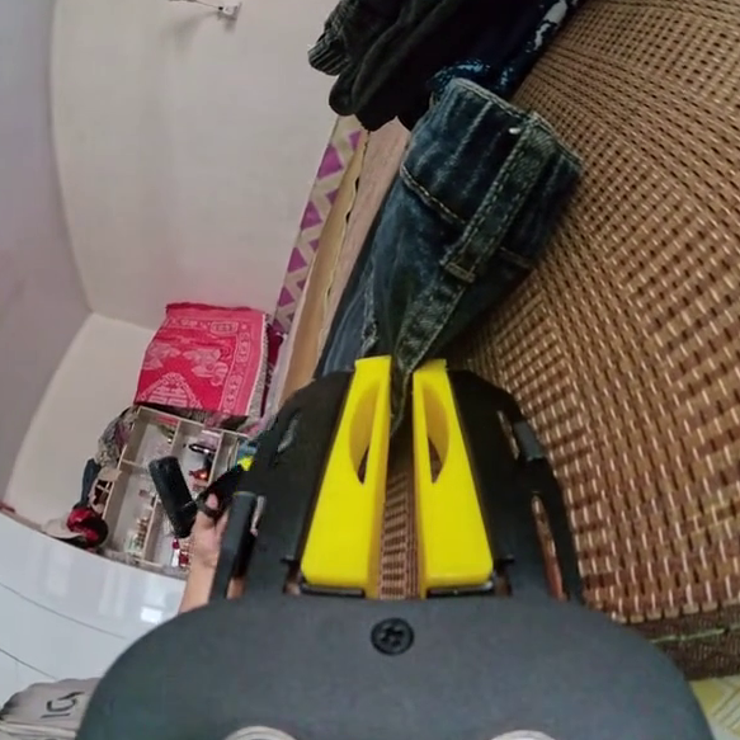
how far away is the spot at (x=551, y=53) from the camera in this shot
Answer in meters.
0.189 meters
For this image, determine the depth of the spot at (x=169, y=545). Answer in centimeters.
244.0 centimeters
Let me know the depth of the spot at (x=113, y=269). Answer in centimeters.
259.6 centimeters
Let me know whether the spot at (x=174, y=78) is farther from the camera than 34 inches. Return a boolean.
True
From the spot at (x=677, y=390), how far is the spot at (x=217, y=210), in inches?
101.7 inches
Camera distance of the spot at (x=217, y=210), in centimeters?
216.6 centimeters
